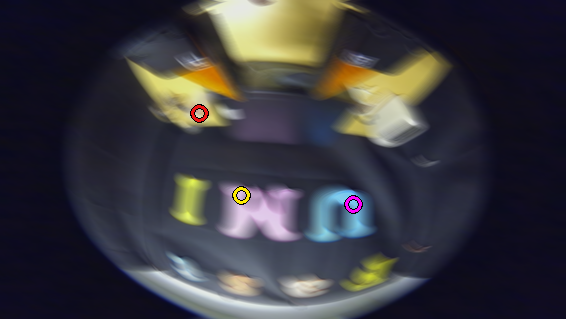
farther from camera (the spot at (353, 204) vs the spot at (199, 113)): the spot at (353, 204)
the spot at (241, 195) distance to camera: 72.0 cm
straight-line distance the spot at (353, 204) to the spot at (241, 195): 62.0 cm
